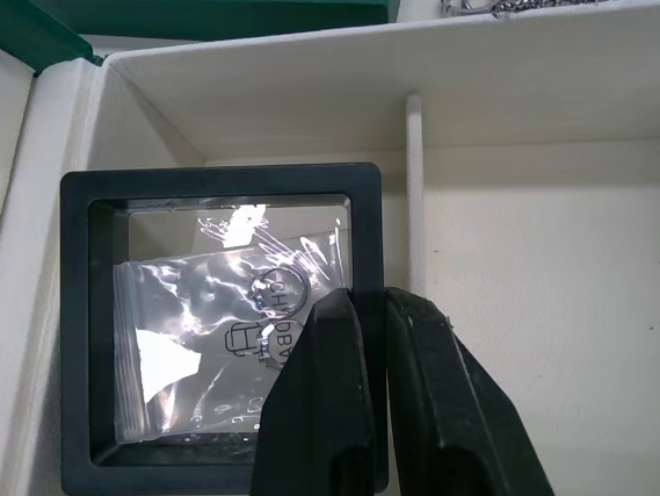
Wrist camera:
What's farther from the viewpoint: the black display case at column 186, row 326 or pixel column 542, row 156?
pixel column 542, row 156

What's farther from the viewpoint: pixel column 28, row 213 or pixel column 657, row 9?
pixel column 28, row 213

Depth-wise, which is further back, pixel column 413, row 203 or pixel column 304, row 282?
pixel column 413, row 203

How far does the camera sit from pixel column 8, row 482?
~106mm

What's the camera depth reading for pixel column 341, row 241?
~105mm

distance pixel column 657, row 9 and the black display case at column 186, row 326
~128mm

